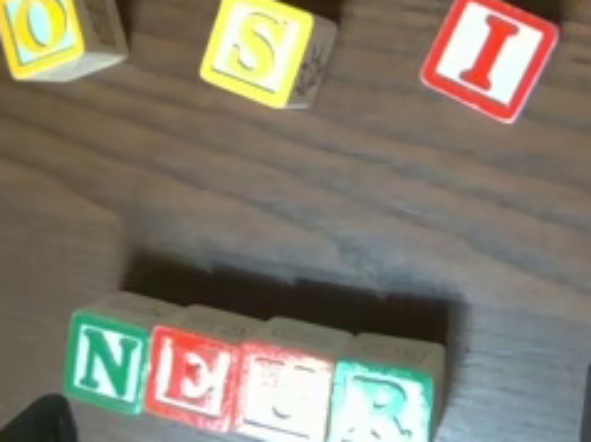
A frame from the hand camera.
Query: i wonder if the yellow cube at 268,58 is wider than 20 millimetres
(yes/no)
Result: yes
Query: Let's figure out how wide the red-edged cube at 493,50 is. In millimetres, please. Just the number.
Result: 30
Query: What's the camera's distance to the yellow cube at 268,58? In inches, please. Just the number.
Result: 9.6
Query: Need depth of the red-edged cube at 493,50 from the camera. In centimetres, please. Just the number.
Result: 22.3
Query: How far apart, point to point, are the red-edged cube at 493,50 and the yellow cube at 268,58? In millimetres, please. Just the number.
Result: 66
